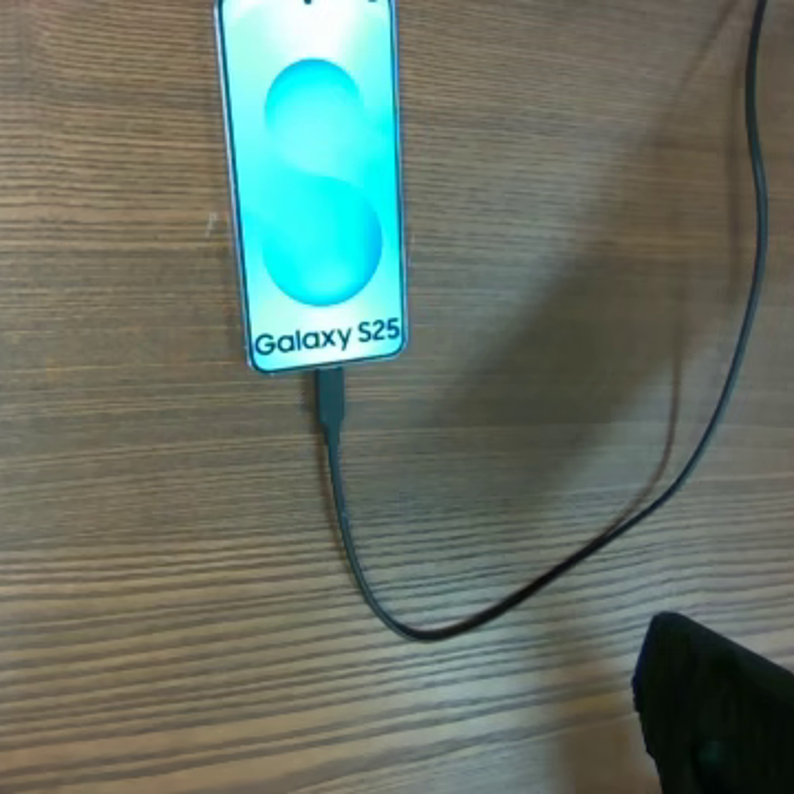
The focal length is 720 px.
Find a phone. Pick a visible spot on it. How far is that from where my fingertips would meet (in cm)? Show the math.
Where the fingertips would meet: at (287, 652), depth ~ 9.5 cm
Phone: at (305, 47), depth ~ 27.1 cm
Ahead = object depth - fingertip depth = 27.1 - 9.5 = 17.6 cm
Right of the fingertips ~ 0.5 cm
Down from the fingertips ~ -16.8 cm
Straight-line distance = sqrt(ahead**2 + right**2 + down**2) = sqrt(17.6**2 + 0.5**2 + (-16.8)**2) = 24.3 cm
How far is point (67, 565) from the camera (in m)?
0.298
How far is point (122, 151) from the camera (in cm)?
26.8
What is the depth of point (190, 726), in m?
0.333
